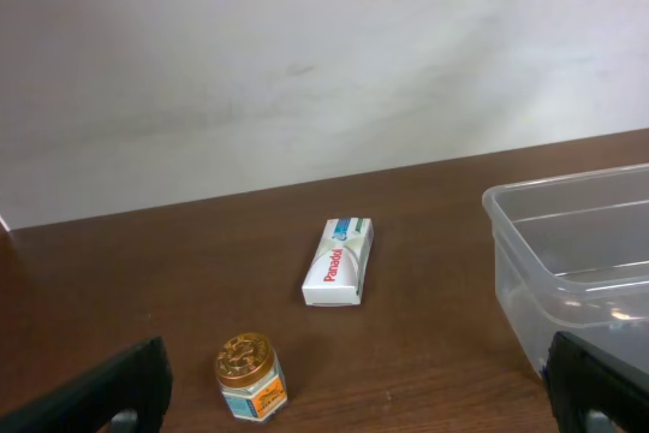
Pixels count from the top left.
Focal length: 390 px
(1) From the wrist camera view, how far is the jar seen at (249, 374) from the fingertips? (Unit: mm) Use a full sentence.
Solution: The Euclidean distance from the gripper fingertips to the jar seen at (249, 374) is 180 millimeters.
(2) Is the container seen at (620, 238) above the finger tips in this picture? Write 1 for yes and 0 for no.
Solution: 1.
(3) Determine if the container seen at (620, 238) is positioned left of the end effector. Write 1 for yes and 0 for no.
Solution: 0
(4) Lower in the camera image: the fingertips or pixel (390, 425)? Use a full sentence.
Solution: In the camera image, pixel (390, 425) appears lower than the fingertips.
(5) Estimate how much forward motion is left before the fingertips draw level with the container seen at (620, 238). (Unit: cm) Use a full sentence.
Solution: The axial distance from the jaws to the container seen at (620, 238) is 22.7 centimeters.
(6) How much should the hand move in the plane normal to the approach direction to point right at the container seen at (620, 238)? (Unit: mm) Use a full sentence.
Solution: The sideways and vertical offset from the gripper's axis to the container seen at (620, 238) is 228 millimeters to the right and 94 millimeters down.
